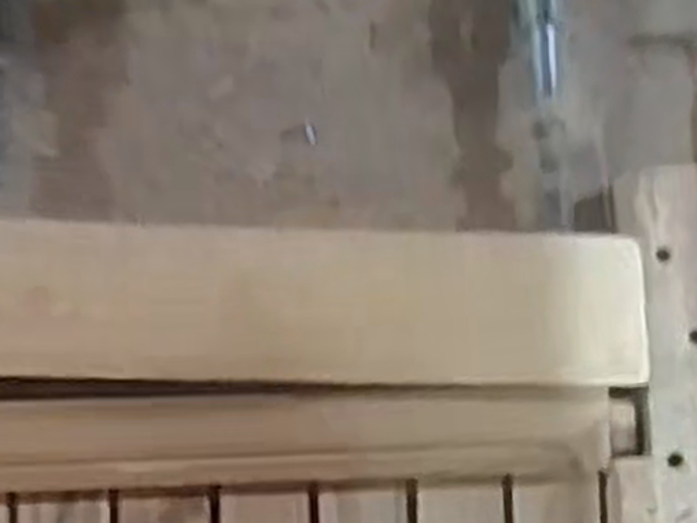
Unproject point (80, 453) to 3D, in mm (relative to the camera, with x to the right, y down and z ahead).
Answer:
(-137, 98, 543)

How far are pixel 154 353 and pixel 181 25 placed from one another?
194 mm

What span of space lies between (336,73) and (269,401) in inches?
7.69

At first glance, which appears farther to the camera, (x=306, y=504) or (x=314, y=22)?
(x=314, y=22)

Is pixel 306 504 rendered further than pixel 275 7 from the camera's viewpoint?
No

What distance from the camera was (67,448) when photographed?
542 mm

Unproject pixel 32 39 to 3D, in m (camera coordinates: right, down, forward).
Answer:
(-0.174, -0.122, 0.603)

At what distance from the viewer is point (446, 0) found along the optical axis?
639 millimetres

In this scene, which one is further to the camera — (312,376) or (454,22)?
(454,22)

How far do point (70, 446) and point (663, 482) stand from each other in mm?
305

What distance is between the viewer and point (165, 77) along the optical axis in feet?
2.021

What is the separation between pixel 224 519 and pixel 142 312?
11.5 cm

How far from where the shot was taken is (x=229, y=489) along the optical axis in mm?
554

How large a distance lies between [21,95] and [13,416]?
0.594 feet

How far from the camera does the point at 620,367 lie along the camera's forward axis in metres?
0.554

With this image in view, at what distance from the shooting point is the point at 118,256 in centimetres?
54.4

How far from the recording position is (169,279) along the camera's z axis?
0.549 m

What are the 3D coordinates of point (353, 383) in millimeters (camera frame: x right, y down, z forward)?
(2, 64, 561)

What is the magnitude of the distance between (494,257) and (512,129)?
10.2 centimetres

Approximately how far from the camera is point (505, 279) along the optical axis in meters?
0.563

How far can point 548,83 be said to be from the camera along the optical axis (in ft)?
1.987
